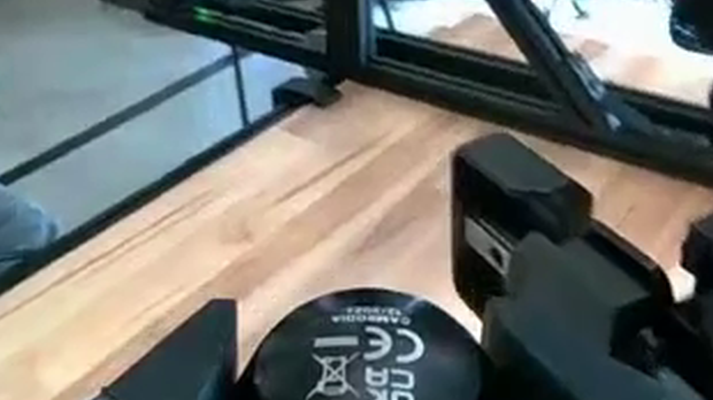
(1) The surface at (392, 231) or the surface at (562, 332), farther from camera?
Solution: The surface at (392, 231).
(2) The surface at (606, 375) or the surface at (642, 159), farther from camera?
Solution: The surface at (642, 159).
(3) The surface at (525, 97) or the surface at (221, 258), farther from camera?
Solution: The surface at (525, 97).
